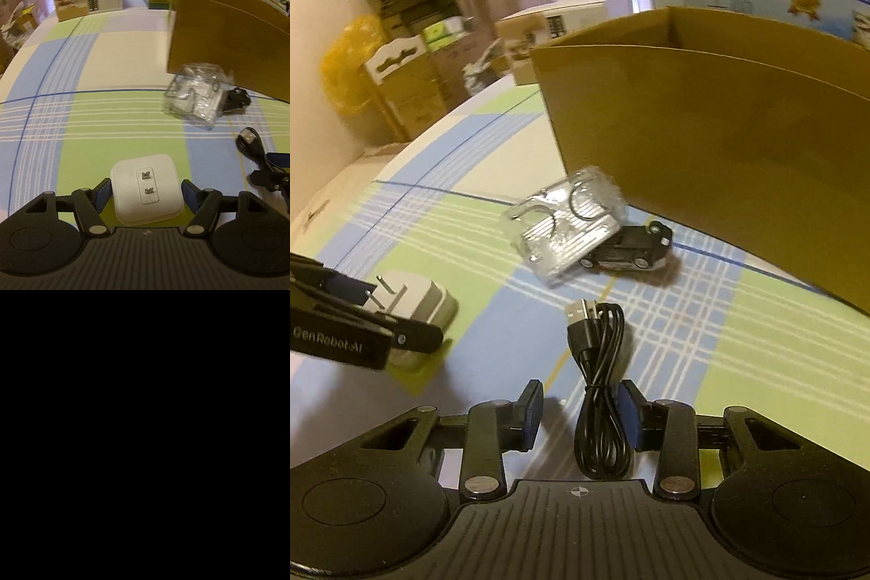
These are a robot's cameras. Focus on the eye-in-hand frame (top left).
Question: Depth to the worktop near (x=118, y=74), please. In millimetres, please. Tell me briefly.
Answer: It's 232 mm away.

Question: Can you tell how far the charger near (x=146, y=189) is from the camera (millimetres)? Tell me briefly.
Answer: It's about 129 mm away.

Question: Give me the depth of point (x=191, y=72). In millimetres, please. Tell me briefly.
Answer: Looks like 196 mm.

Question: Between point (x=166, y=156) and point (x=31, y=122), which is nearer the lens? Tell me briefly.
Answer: Looks like point (x=166, y=156).

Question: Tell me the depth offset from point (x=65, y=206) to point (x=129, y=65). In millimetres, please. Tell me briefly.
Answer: By about 153 mm.

